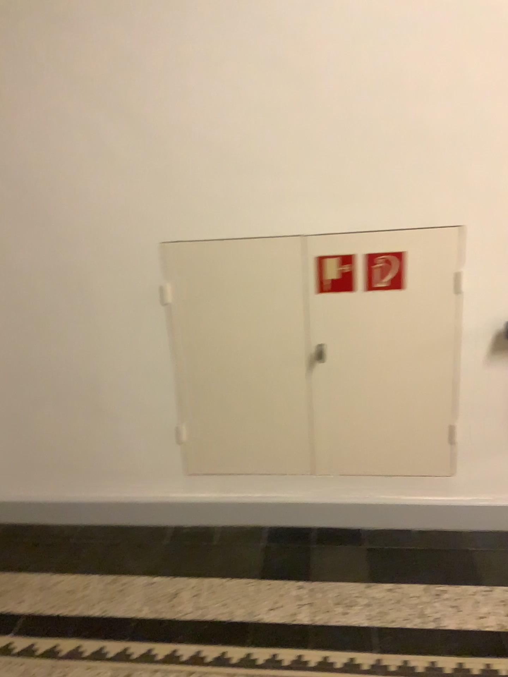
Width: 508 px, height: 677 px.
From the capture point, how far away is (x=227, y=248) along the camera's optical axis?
2.09 m

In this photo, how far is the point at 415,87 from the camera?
6.19 feet

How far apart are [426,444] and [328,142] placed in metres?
1.22

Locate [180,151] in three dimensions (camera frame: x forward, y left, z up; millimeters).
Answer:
(2006, 259, 640)

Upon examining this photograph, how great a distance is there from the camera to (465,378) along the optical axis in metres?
2.16

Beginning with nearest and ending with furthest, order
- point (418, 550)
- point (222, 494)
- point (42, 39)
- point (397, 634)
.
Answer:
point (397, 634), point (42, 39), point (418, 550), point (222, 494)

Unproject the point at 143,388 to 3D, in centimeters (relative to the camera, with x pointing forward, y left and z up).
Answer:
(227, 44, -23)

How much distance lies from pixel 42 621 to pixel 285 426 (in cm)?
111

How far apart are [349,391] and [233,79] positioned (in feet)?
3.98

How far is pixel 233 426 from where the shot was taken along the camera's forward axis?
7.50 ft

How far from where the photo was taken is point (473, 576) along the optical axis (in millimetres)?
2059

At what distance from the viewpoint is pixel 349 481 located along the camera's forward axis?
2320 millimetres

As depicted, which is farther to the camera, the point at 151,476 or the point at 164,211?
the point at 151,476

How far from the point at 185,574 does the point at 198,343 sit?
873mm

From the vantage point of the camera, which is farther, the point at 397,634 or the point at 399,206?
the point at 399,206

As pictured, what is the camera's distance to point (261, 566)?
7.08ft

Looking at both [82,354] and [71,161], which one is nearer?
[71,161]

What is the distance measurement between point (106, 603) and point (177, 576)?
268 millimetres

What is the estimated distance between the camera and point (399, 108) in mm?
1909

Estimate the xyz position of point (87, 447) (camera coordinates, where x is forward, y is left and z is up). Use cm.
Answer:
(237, 69, -49)

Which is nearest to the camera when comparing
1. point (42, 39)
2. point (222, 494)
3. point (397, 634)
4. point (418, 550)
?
point (397, 634)

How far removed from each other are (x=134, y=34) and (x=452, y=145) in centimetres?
114

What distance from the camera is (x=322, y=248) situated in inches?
81.3
